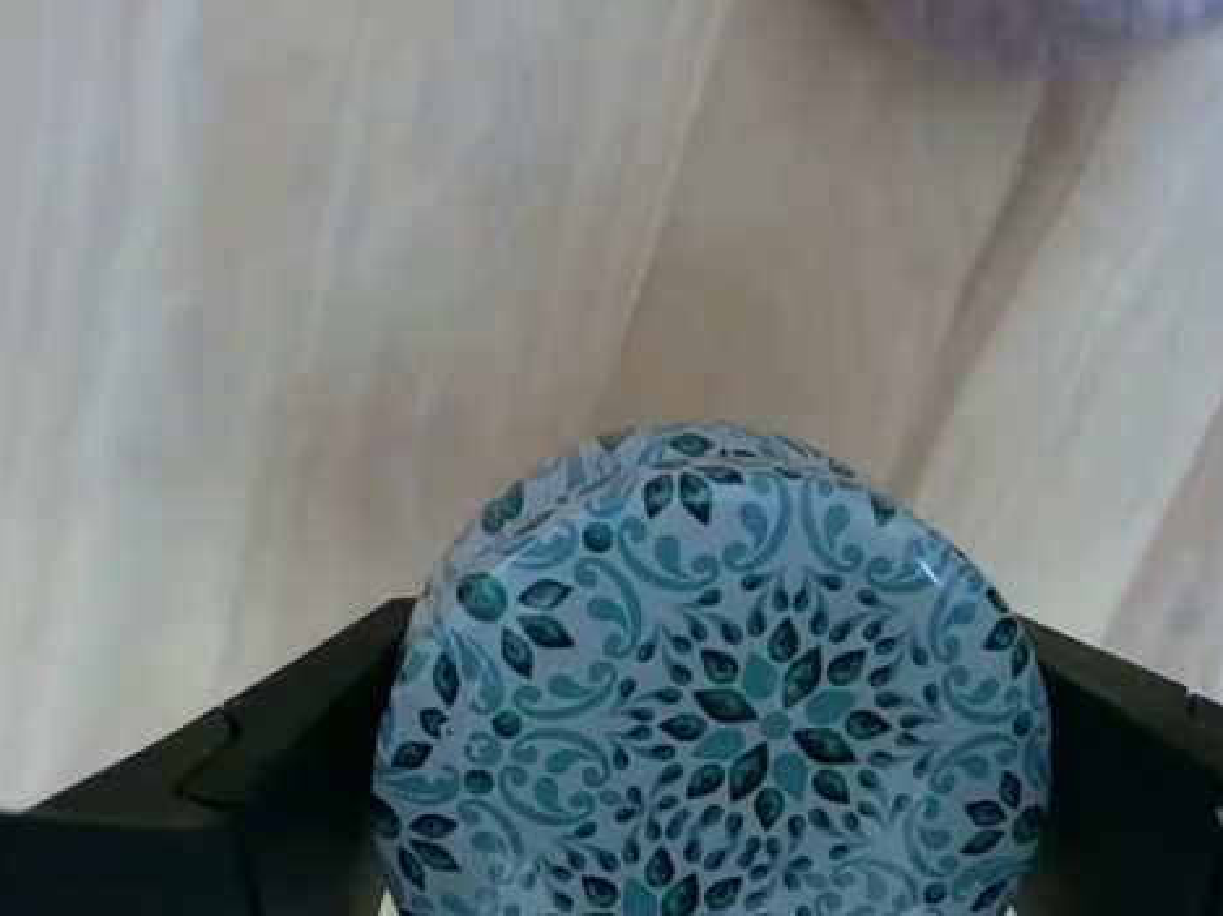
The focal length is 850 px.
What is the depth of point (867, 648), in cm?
7.3
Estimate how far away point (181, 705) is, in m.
0.142
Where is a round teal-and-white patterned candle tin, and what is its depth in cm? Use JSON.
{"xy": [710, 682], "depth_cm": 7.3}
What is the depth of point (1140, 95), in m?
0.121
